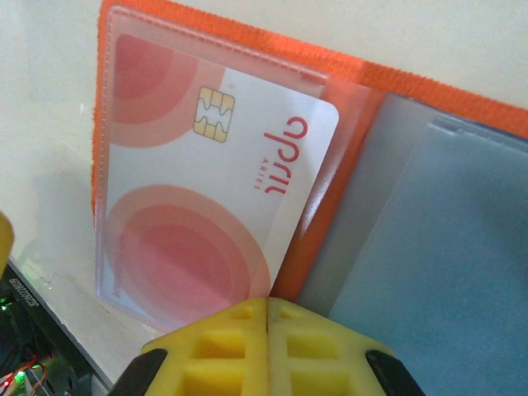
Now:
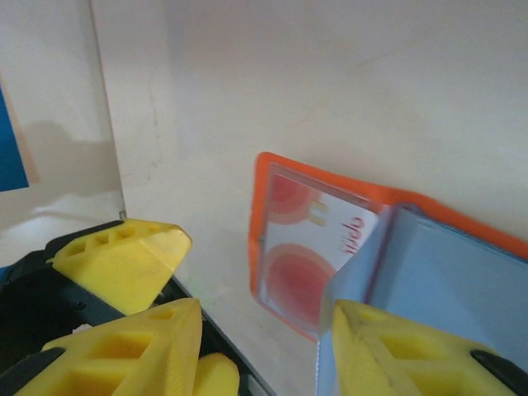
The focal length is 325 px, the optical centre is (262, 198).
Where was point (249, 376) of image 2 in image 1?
[93, 377]
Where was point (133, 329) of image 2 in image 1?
on the gripper
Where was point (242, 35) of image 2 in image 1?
out of view
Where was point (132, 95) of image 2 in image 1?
out of view
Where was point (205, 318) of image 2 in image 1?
[38, 303]
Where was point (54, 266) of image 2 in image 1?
out of view
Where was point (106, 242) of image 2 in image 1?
out of view
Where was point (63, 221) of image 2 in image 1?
out of view
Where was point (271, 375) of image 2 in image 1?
hidden
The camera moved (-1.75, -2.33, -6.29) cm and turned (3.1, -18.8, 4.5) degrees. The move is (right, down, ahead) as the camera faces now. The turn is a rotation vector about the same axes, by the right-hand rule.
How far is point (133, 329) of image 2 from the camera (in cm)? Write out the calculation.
Same point in image 1: it moves with the camera, so can't triangulate
Depth ~ 7.2 cm
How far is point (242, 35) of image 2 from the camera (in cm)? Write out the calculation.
Same point in image 1: out of view, so can't triangulate
Depth ~ 19.5 cm
